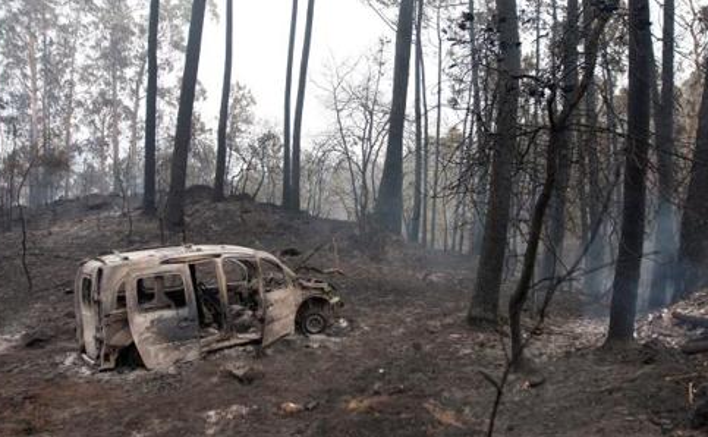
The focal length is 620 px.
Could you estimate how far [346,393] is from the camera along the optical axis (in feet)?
23.4

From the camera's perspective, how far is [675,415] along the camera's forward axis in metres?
4.72

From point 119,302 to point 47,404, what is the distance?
1797mm

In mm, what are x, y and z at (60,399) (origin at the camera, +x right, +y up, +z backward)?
(-3309, -2049, -7236)

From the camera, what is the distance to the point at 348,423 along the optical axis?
6.19 metres

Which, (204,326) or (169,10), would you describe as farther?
(169,10)

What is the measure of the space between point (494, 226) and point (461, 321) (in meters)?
1.81

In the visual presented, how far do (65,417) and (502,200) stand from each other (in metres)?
6.08

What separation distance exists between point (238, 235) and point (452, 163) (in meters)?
12.6

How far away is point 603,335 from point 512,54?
4411 mm

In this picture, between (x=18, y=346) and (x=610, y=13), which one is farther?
(x=18, y=346)

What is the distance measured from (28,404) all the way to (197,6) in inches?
508

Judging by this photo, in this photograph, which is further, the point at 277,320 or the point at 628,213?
the point at 277,320

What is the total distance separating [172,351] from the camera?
8.04m

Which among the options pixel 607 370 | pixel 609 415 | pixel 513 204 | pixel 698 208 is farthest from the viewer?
pixel 513 204

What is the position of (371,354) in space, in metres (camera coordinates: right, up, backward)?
(0.25, -1.89, -8.62)

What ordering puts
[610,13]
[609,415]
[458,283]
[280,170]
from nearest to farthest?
1. [610,13]
2. [609,415]
3. [458,283]
4. [280,170]

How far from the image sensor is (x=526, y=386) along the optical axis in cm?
652

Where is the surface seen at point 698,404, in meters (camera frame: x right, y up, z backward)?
(2.68, -1.44, -4.67)

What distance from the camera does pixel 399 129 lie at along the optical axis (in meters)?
17.7

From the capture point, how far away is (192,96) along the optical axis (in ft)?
56.1

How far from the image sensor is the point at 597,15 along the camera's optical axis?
149 inches

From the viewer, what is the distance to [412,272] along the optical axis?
15.7m
